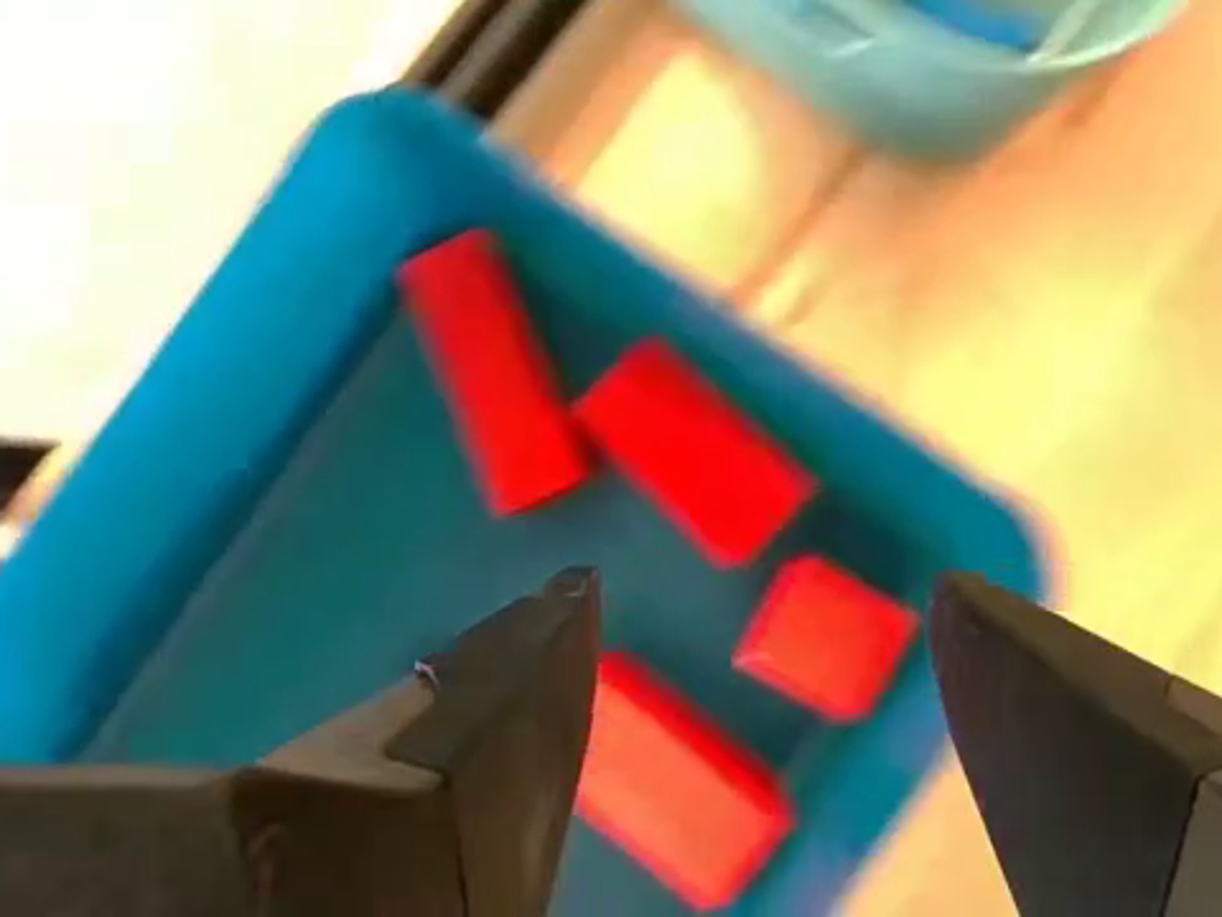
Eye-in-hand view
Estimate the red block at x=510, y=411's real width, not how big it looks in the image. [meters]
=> 0.028
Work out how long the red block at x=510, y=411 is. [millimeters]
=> 74
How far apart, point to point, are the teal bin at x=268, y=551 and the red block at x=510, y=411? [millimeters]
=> 86
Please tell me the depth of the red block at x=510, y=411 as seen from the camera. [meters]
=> 0.218
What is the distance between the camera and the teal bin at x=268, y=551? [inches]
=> 9.3
